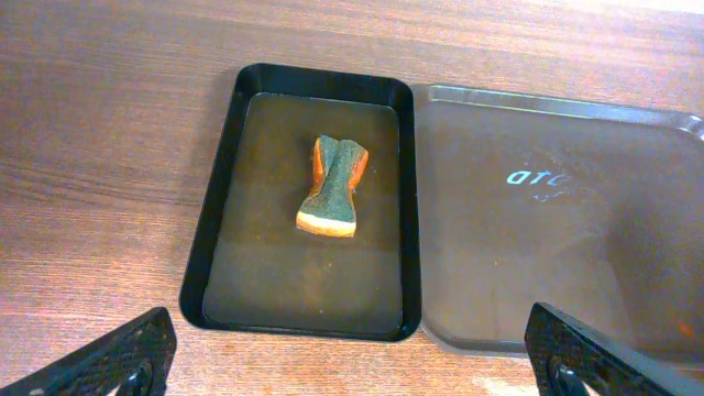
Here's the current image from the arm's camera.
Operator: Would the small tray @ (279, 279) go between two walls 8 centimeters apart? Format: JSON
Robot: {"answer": false}
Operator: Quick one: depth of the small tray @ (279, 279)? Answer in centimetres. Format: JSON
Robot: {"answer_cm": 31.9}
